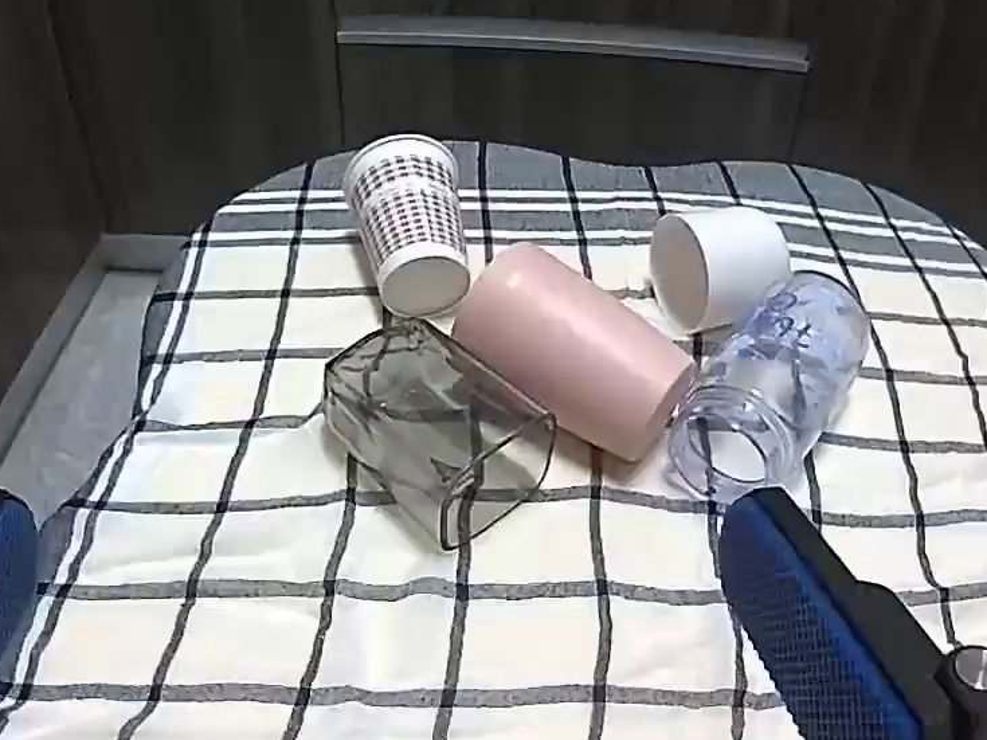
Prompt: Which thirds line would the white cup @ 723,265 have to cross the centre of the frame to reach: left or right?
Response: left

Prompt: To swap the pink cup @ 570,352 and the white cup @ 723,265, which way should someone at the camera slide the white cup @ 723,265, right or left?
Response: left

Prompt: Knock the pink cup @ 570,352 into the dotted paper cup @ 406,216: which way does the dotted paper cup @ 406,216 go on camera, right or left?
Response: left

